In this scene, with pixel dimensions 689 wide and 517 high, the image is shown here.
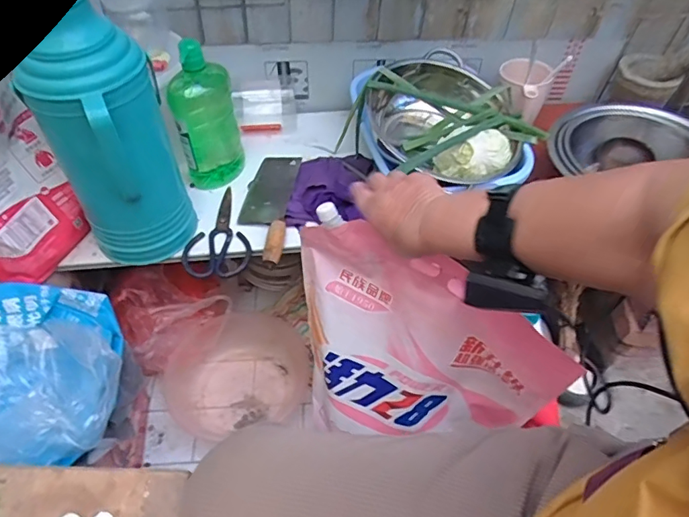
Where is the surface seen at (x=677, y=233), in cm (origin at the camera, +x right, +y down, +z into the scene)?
(17.2, -1.3, 25.6)

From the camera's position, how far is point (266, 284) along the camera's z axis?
107.0 cm

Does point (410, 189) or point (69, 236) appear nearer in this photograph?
point (410, 189)

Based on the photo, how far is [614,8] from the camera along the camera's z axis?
2.815 ft

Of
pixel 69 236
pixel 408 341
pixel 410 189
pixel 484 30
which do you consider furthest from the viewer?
pixel 484 30

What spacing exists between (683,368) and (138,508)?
55.8 centimetres

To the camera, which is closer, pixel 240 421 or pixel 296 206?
pixel 296 206

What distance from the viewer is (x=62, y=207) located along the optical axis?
73.5 cm

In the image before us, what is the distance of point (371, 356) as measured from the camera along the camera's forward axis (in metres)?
0.708

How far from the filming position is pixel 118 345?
72.5 cm

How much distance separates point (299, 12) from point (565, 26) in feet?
1.590

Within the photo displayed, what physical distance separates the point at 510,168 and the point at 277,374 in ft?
1.895

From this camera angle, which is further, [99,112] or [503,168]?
[503,168]

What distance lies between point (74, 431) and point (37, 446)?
0.042m

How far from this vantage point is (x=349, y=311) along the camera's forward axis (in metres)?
0.708

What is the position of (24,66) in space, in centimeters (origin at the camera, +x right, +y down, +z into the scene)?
(-34.7, -20.8, 54.0)

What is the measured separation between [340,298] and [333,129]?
38.7 centimetres

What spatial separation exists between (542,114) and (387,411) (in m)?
0.731

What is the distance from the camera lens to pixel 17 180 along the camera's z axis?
67.6 cm

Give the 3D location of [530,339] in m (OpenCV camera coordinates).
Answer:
(0.207, 0.090, 0.554)

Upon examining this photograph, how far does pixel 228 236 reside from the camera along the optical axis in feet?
2.594

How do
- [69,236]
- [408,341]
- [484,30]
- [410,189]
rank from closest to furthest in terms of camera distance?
[410,189], [408,341], [69,236], [484,30]

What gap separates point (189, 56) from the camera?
712 millimetres
